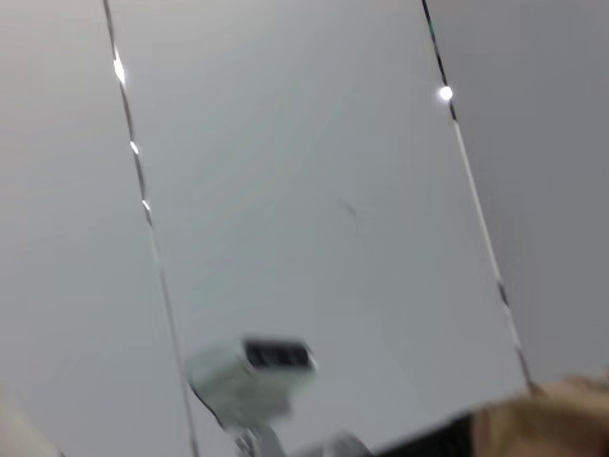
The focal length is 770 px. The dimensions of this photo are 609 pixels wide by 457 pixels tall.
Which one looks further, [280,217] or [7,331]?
[280,217]

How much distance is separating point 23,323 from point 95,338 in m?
0.075

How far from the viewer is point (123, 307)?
83.8 cm

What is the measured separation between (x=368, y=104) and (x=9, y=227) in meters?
0.446

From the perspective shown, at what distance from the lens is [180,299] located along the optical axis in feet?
2.807

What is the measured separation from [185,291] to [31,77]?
0.296m

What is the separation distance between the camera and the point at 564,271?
847 mm

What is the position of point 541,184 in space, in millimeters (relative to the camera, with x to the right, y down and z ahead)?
(260, -48, 860)

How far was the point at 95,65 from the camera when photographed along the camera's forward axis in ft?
2.910

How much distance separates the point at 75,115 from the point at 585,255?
0.573m

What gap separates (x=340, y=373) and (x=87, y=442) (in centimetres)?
28.5

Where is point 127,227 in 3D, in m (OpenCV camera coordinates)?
(-0.198, -0.001, 0.857)

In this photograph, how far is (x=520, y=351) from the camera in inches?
36.98

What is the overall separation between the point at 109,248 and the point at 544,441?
2.087 feet

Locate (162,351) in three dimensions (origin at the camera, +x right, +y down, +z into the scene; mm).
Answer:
(-155, 135, 838)

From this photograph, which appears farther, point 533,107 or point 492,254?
point 492,254

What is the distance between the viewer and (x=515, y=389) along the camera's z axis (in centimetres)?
93.1

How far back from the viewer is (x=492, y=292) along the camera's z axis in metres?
0.951

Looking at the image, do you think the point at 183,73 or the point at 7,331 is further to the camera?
the point at 183,73

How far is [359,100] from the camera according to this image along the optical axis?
962 millimetres

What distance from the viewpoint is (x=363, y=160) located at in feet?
3.106
